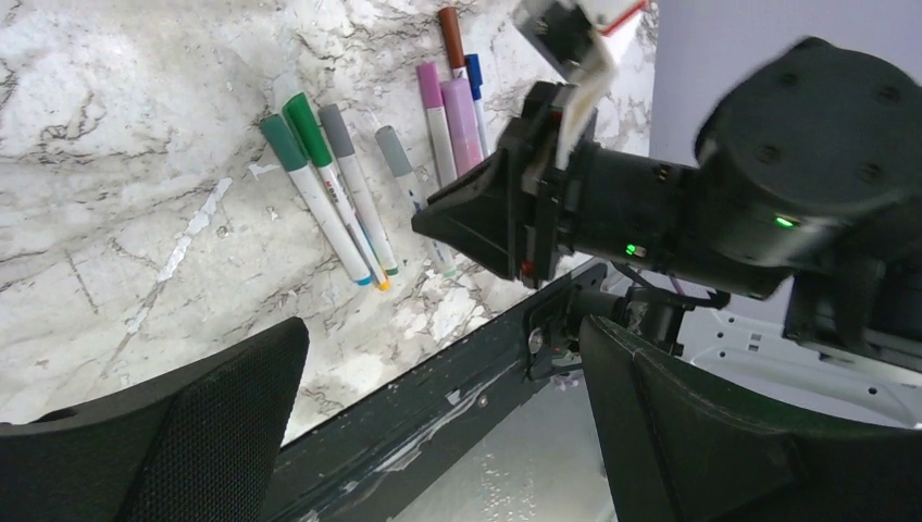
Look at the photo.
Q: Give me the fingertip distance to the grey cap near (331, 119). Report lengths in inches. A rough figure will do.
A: 7 in
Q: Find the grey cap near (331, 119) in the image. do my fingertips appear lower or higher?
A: lower
